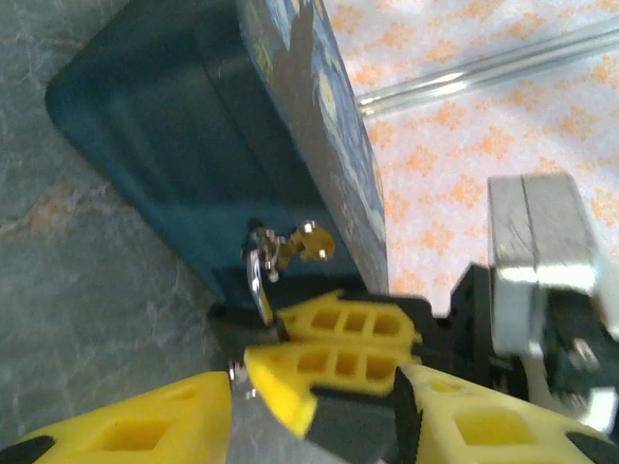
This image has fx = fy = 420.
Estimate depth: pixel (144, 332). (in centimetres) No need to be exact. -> 16cm.
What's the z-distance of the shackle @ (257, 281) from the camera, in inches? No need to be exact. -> 6in.
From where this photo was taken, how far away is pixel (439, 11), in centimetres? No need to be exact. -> 59cm.
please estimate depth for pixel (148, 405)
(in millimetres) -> 73mm.
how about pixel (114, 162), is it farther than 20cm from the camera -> No.
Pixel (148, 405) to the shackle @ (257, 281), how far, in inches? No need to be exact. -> 3in.
